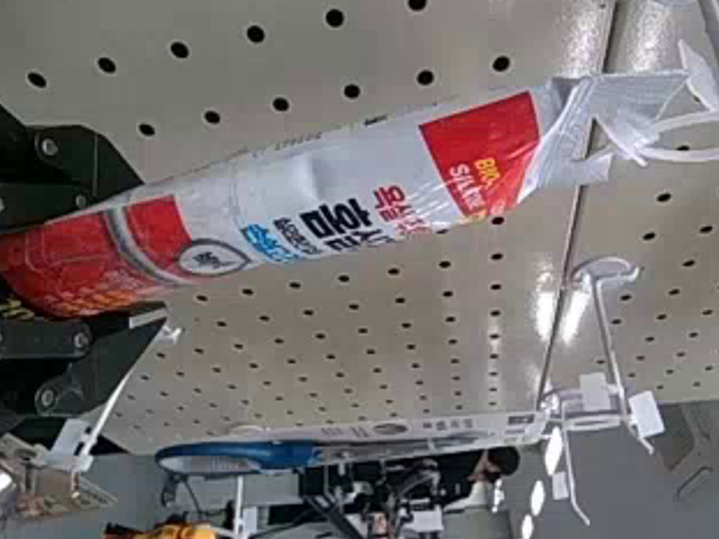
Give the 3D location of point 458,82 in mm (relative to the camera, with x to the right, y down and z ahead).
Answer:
(40, -75, 198)

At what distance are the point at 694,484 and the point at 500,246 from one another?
3.092 meters

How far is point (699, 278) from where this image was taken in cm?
29.6

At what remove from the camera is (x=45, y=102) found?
0.205 metres

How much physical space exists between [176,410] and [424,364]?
0.218 m

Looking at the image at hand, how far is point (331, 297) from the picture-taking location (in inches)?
12.16

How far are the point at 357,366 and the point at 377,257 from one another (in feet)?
0.412

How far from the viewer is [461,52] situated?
7.45 inches

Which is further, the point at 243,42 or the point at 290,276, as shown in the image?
the point at 290,276

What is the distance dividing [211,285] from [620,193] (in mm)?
228

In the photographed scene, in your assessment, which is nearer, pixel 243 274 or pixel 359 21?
pixel 359 21

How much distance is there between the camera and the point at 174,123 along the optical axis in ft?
0.700

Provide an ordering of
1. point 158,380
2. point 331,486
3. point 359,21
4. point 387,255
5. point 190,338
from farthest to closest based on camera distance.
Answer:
1. point 331,486
2. point 158,380
3. point 190,338
4. point 387,255
5. point 359,21

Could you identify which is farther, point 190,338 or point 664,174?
point 190,338

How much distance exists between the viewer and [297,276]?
293mm

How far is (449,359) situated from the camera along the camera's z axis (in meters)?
0.370

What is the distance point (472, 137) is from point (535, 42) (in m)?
0.132

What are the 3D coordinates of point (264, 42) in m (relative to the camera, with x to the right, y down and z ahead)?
(-0.035, -0.085, 0.187)

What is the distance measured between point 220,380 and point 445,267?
0.206 m

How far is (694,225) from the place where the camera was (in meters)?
0.261

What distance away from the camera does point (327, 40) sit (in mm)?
186

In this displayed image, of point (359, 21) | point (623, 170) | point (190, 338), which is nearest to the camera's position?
point (359, 21)

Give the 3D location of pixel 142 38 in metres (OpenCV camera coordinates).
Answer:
(-0.080, -0.086, 0.185)
